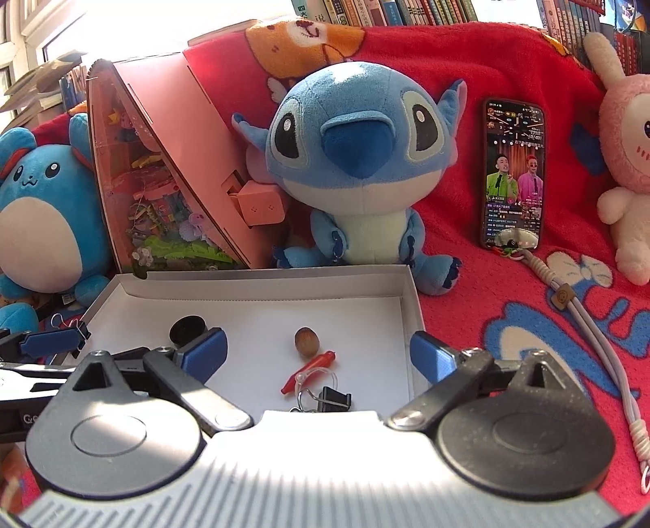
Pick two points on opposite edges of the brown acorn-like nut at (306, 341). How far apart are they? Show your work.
Physical size ≈ 2.1 cm
Edges: (298, 330), (315, 354)
Size in pixels = √((315 - 298)² + (354 - 330)²) = 29 px
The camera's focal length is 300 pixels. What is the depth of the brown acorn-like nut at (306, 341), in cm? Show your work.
Distance from the camera = focal length × physical size / size in pixels = 300 × 2.1 / 29 = 21.7 cm
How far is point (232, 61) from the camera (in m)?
0.256
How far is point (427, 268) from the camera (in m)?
0.239
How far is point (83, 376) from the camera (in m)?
0.062
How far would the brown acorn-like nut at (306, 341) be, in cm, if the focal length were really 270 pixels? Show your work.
Distance from the camera = focal length × physical size / size in pixels = 270 × 2.1 / 29 = 19.6 cm
